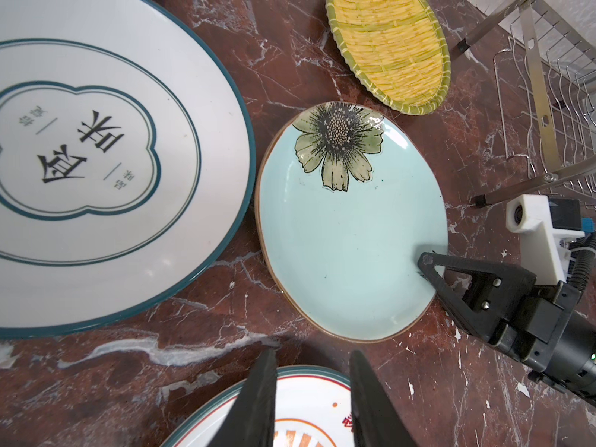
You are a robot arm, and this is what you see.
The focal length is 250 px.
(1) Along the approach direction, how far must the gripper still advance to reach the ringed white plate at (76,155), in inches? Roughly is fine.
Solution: around 4 in
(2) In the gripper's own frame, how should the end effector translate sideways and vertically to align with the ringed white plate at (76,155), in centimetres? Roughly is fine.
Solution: left 14 cm / up 5 cm
